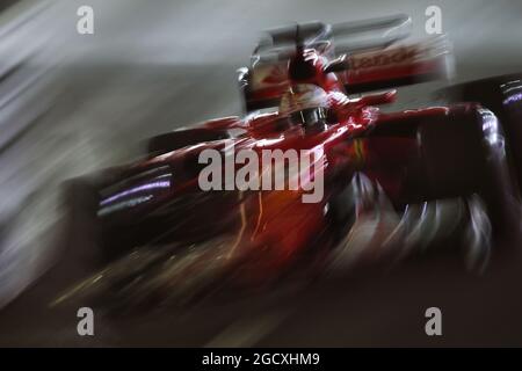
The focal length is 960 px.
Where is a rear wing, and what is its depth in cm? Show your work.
Location: (350, 65)
Endpoints: (241, 70), (450, 49)
Apparent size = sqrt((450 - 241)^2 + (70 - 49)^2) = 210 px
Real size: about 106.2 cm
Depth = focal length * real size / apparent size = 960 * 106.2 / 210 = 485.5 cm
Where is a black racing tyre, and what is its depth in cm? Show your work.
Location: (183, 139)
Endpoints: (149, 146), (227, 131)
Apparent size = sqrt((227 - 149)^2 + (146 - 131)^2) = 79 px
Real size: about 40.2 cm
Depth = focal length * real size / apparent size = 960 * 40.2 / 79 = 488.5 cm
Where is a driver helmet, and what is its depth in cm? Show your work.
Location: (305, 104)
Endpoints: (282, 97), (326, 111)
Apparent size = sqrt((326 - 282)^2 + (111 - 97)^2) = 46 px
Real size: about 23.2 cm
Depth = focal length * real size / apparent size = 960 * 23.2 / 46 = 484.2 cm
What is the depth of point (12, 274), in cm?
479.8
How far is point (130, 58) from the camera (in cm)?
487.0
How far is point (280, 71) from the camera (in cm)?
488.1
